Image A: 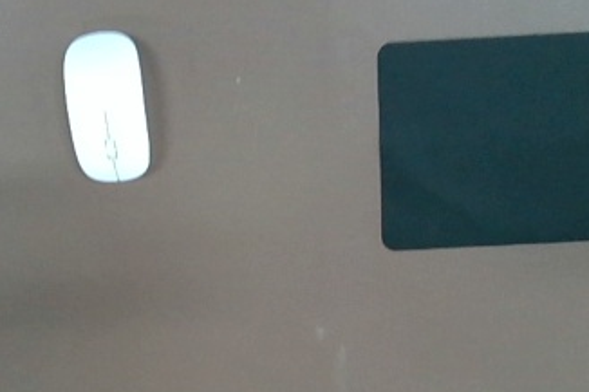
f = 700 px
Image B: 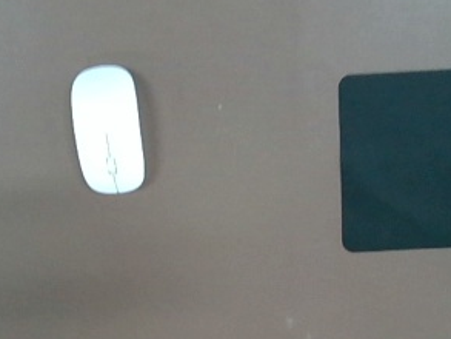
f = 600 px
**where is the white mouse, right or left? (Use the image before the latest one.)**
Left.

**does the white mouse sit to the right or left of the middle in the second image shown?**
Left.

